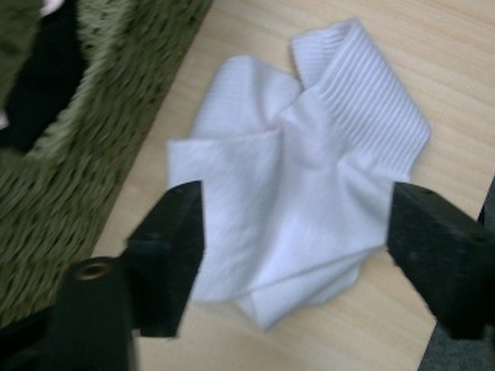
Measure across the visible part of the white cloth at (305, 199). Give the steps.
Real size ≈ 14.2 cm
Opposite edges: (258, 61), (337, 292)
Size in pixels = √((337 − 258)² + (292 − 61)²) = 244 px
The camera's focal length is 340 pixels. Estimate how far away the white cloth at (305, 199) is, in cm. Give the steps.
Distance = focal length × real size ÷ size in pixels = 340 × 14.2 ÷ 244 = 19.8 cm
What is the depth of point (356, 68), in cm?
19.9
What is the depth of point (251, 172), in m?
0.18
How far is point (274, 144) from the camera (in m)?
0.18
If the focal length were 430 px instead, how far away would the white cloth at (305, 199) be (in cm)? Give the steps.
Distance = focal length × real size ÷ size in pixels = 430 × 14.2 ÷ 244 = 25.0 cm
